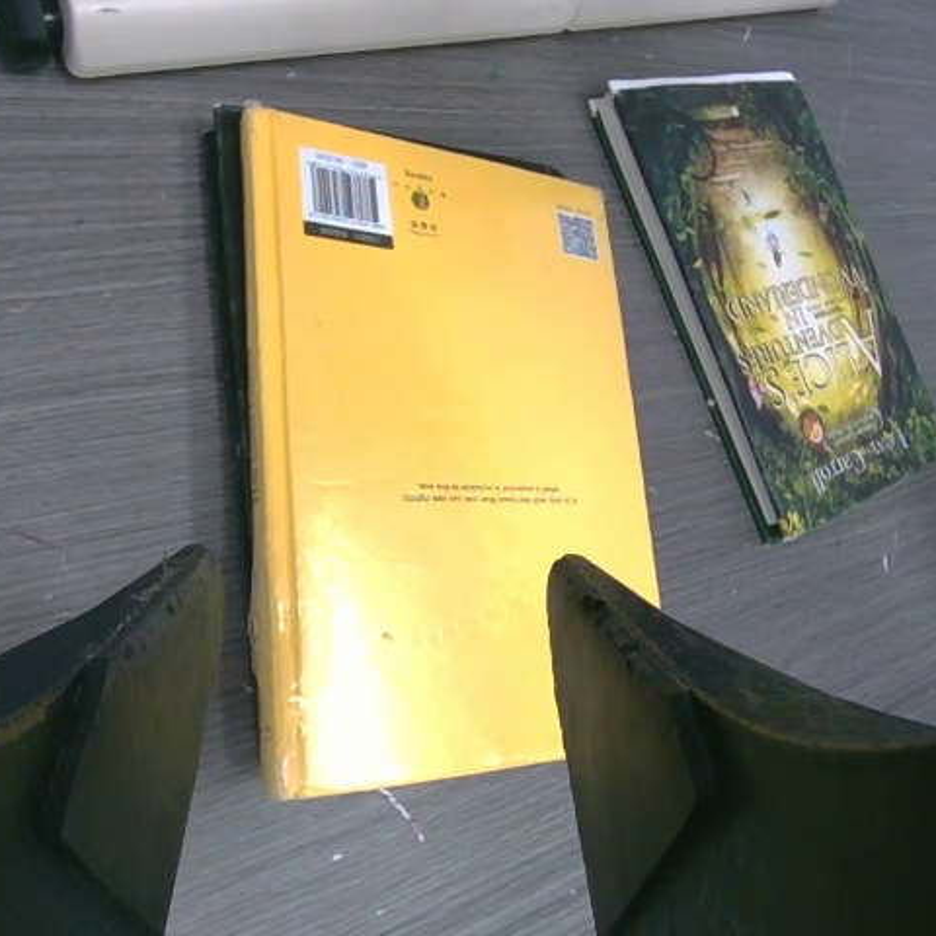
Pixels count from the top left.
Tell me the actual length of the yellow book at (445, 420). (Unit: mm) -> 212mm
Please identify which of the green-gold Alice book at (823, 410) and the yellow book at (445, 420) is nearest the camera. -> the yellow book
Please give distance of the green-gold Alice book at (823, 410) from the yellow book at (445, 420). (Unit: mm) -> 224mm
